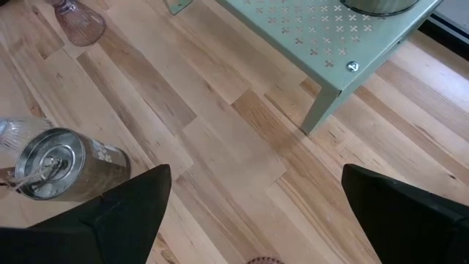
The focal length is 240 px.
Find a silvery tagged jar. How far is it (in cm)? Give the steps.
Pixel: (83, 165)
Endpoints: (71, 200), (73, 131)
Size in pixels = √((73 − 71)² + (200 − 131)²) = 69 px
True size ≈ 7.3 cm
Depth = focal length × true size / size in pixels = 240 × 7.3 / 69 = 25.4 cm
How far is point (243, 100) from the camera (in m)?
0.339
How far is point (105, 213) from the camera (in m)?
0.062
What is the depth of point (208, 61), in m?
0.366
